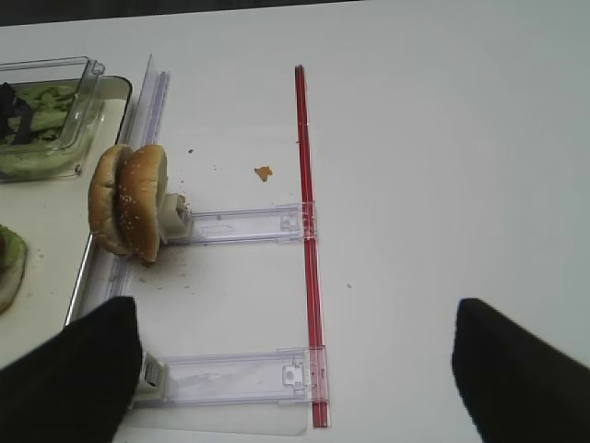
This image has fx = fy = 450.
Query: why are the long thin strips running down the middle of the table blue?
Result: they aren't blue, they're red.
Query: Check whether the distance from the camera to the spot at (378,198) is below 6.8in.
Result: no
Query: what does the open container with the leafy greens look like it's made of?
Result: it looks like clear plastic.
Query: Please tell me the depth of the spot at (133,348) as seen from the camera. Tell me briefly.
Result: I'd estimate 4.5in.
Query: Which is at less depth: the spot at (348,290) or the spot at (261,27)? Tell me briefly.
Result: That would be the spot at (348,290).
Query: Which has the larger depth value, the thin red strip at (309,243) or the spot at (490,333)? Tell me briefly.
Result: The thin red strip at (309,243) is more distant.
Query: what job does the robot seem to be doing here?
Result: putting together a sandwich or burger, it seems
